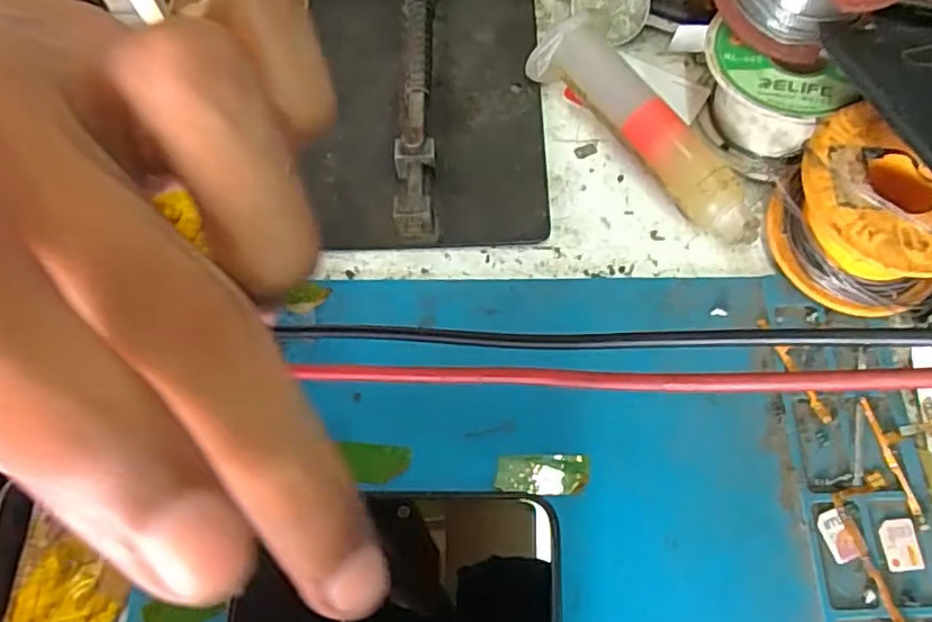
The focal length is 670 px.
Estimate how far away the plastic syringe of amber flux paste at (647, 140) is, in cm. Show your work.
Edges: (542, 38), (756, 230)
True size ~ 8.9 cm
Size in the image = sqrt((756 - 542)**2 + (230 - 38)**2) = 288 px
Depth = focal length * true size / size in the image = 670 * 8.9 / 288 = 20.7 cm
